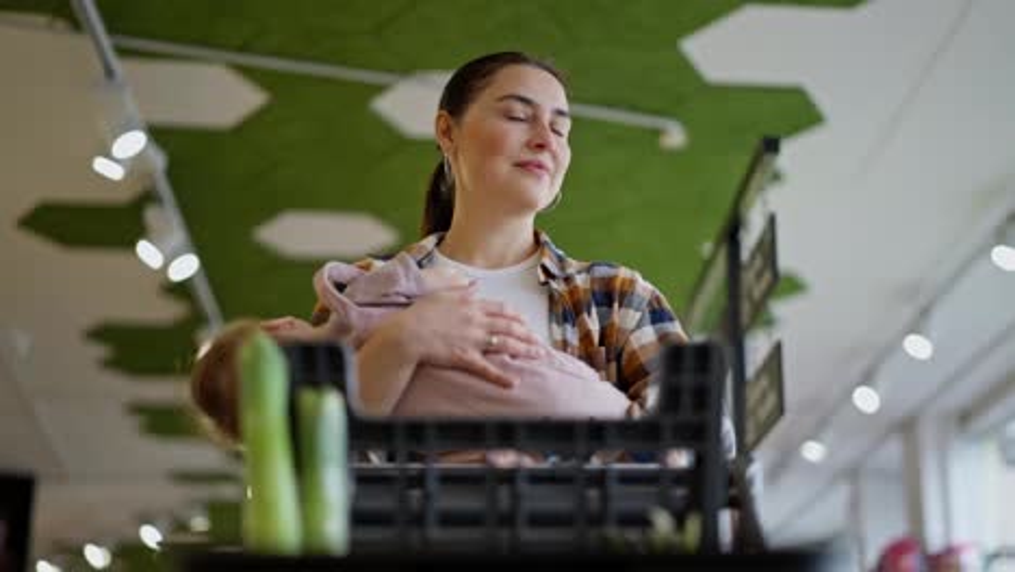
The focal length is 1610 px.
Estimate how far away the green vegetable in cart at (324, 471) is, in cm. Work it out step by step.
Edges: (322, 386), (327, 555)
Actual size: about 11.7 cm
Size in pixels = sqrt((327 - 322)^2 + (555 - 386)^2) = 169 px
Depth = focal length * actual size / size in pixels = 1610 * 11.7 / 169 = 111.5 cm
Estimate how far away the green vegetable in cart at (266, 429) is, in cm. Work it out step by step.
Edges: (265, 332), (269, 554)
Actual size: about 14.8 cm
Size in pixels = sqrt((269 - 265)^2 + (554 - 332)^2) = 222 px
Depth = focal length * actual size / size in pixels = 1610 * 14.8 / 222 = 107.3 cm
